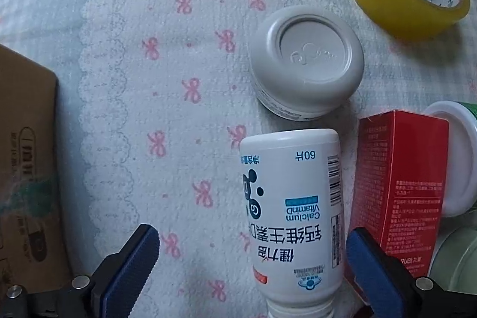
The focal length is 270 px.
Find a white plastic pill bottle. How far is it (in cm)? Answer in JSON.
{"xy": [292, 171], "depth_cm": 10.5}
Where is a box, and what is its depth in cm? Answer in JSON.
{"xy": [402, 148], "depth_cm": 11.3}
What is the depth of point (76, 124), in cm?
14.2
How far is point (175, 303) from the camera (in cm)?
14.1
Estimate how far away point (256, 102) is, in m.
0.147
